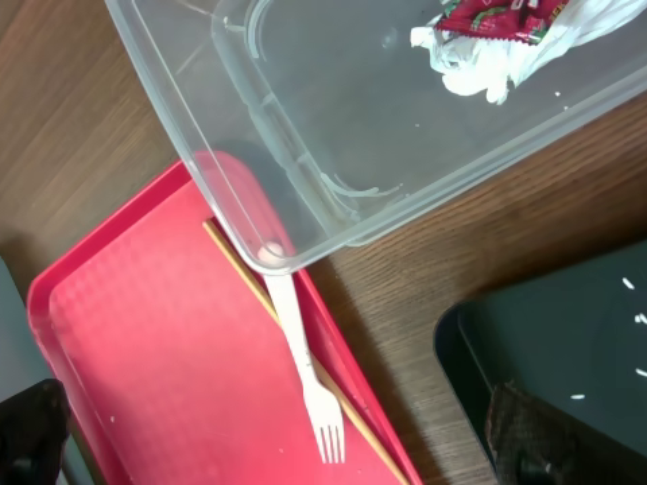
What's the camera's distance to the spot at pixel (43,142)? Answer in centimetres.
38.0 cm
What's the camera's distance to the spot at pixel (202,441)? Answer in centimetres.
36.7 cm
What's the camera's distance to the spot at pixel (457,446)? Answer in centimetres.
29.2 cm
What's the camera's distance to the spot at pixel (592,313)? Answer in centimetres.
25.1 cm
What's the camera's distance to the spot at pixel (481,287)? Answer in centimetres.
27.1 cm
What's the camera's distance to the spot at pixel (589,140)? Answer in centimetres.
23.9 cm
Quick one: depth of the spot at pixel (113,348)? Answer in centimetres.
38.8 cm
